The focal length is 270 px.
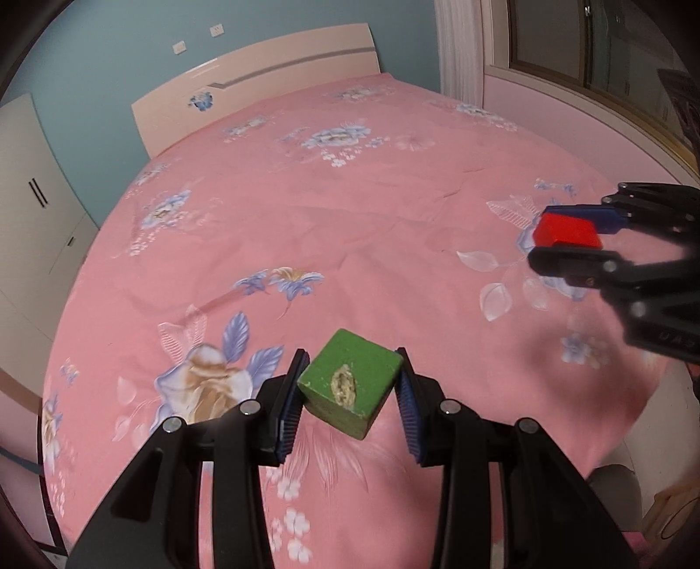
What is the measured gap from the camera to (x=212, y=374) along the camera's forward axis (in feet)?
1.042

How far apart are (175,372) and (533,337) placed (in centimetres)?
49.5

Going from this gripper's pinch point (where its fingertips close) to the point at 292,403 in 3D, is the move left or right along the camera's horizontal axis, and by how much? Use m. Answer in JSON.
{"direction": "left", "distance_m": 0.020}

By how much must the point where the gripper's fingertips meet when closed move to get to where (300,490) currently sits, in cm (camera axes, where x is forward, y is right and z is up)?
(7.7, -5.2, -16.3)

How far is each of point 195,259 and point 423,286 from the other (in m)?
0.432

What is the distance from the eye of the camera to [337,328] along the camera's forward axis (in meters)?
0.337

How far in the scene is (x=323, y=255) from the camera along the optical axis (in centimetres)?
41.5

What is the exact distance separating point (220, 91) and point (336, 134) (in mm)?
1263

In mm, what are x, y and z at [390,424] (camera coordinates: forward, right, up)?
(250, 38, -137)

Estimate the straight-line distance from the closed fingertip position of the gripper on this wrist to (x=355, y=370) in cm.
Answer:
3.8

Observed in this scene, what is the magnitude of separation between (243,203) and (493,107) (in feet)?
6.013

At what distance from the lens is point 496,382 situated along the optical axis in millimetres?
251

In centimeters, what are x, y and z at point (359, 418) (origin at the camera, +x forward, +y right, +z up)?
(8.1, 0.2, -4.2)

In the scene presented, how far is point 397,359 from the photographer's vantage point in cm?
9.7

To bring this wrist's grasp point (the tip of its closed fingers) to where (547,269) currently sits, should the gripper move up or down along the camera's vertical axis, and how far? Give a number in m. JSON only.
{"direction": "up", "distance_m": 0.046}

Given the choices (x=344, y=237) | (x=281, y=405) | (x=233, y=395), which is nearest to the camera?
(x=281, y=405)

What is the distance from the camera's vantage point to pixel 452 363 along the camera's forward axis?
281mm

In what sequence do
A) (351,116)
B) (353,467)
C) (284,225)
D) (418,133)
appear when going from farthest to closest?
(351,116)
(418,133)
(284,225)
(353,467)

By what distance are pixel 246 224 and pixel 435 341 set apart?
0.427 metres

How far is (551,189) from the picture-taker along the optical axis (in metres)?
0.438

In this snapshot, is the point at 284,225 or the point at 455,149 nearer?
the point at 284,225

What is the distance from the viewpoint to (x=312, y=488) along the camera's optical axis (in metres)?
0.210

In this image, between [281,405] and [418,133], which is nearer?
[281,405]

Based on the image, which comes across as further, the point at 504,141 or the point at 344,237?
the point at 504,141

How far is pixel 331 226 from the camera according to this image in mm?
458

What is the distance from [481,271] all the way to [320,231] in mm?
270

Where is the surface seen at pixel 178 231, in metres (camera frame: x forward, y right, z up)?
(0.562, -0.442, 0.150)
